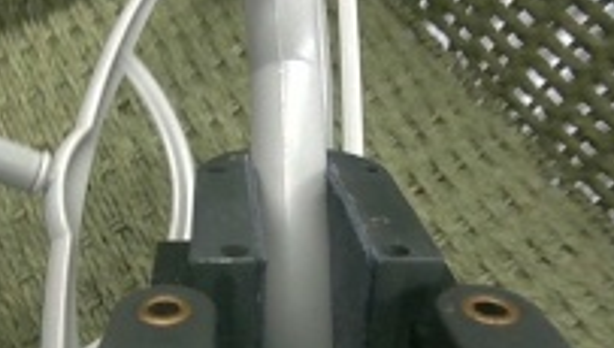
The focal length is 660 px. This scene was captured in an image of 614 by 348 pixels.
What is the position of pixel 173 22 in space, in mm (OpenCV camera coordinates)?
(-64, -73, 309)

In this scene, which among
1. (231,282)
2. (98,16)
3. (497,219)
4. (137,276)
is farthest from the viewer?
(98,16)

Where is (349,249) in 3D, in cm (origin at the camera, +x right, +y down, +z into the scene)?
(0.5, 1.0, 8.9)

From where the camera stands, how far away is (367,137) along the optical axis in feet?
0.939

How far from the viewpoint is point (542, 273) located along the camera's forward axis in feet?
0.863

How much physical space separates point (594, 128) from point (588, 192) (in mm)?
30

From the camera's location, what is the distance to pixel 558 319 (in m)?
0.255

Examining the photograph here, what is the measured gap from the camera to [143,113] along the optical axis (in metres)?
0.283

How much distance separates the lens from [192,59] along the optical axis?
0.982ft

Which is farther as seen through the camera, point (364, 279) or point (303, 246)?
point (303, 246)

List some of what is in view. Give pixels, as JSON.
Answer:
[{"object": "grey hanger", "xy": [279, 10]}]

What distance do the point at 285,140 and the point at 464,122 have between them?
19.8cm

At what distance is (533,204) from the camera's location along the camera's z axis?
27.8 cm

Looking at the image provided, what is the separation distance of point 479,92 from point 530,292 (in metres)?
0.091

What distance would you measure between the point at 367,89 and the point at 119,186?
0.118 metres

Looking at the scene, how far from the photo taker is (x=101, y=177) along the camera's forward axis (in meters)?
0.265

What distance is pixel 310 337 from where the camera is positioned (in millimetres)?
97

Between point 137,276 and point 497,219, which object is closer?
point 137,276
